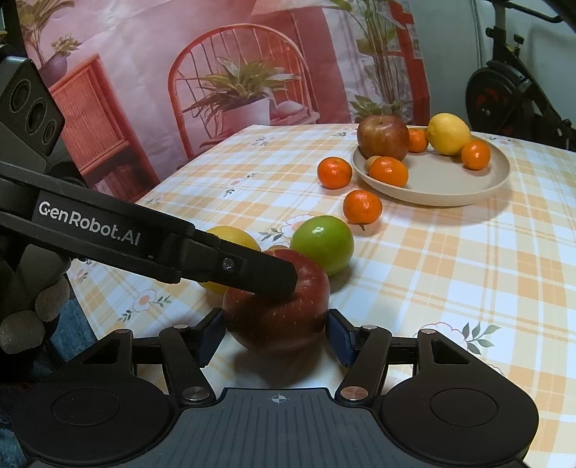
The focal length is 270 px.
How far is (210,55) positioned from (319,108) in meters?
0.375

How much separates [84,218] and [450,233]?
0.244m

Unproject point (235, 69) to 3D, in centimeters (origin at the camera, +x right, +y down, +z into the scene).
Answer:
(-11.2, -50.7, 61.5)

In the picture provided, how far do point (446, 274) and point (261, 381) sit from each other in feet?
0.494

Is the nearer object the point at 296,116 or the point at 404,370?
the point at 404,370

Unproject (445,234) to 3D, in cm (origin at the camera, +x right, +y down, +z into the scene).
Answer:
(14.5, -1.5, 19.7)

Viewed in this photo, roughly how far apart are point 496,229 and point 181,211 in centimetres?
40.0

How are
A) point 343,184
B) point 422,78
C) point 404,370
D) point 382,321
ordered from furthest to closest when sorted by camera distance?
point 422,78
point 343,184
point 382,321
point 404,370

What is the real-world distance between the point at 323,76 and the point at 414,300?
78.3 cm

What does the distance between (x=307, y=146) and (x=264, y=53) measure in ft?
1.402

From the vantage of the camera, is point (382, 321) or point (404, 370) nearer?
point (404, 370)

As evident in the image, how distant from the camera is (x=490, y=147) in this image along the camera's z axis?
23.7 centimetres

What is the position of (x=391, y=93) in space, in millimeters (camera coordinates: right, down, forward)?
(409, -563, 770)

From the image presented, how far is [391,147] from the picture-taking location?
270 mm

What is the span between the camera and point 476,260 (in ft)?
0.547

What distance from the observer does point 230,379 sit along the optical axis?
163 mm

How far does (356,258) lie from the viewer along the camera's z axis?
212mm

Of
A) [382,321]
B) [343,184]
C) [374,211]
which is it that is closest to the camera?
[382,321]

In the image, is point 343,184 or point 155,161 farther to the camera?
point 155,161

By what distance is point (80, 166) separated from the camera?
59.9 cm

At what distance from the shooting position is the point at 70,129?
528 mm

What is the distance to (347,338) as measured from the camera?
10.2 centimetres

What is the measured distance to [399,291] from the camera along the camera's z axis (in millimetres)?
175
